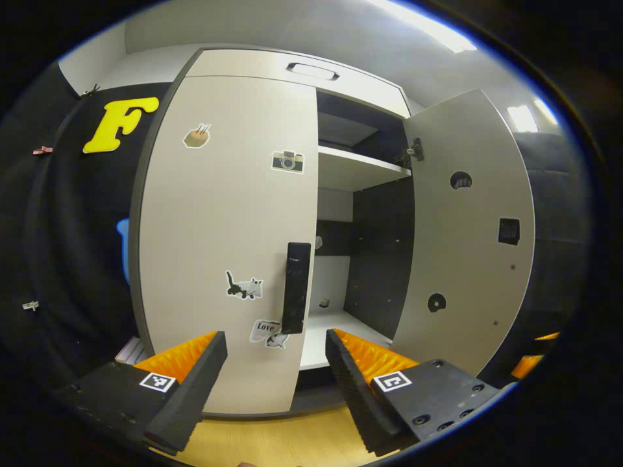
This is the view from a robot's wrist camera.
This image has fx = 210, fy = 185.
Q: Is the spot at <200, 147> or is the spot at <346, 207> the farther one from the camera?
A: The spot at <346, 207>, by depth.
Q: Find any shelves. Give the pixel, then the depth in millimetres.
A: <361, 170>, 444 millimeters
